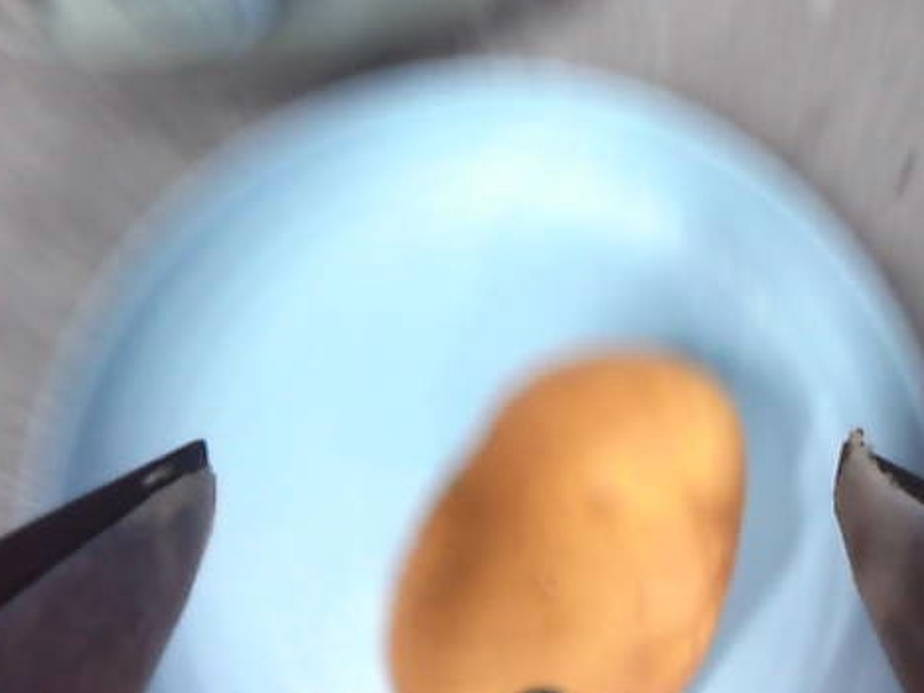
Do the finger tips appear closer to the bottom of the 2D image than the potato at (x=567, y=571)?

No.

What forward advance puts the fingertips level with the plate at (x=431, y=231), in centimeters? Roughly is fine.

10 cm or so.

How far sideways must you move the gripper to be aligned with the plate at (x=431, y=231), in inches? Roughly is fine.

Probably 1 in to the left.

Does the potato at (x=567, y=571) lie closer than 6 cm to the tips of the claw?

yes

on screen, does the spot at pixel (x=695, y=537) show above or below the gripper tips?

In the image, the spot at pixel (x=695, y=537) is below the gripper tips.

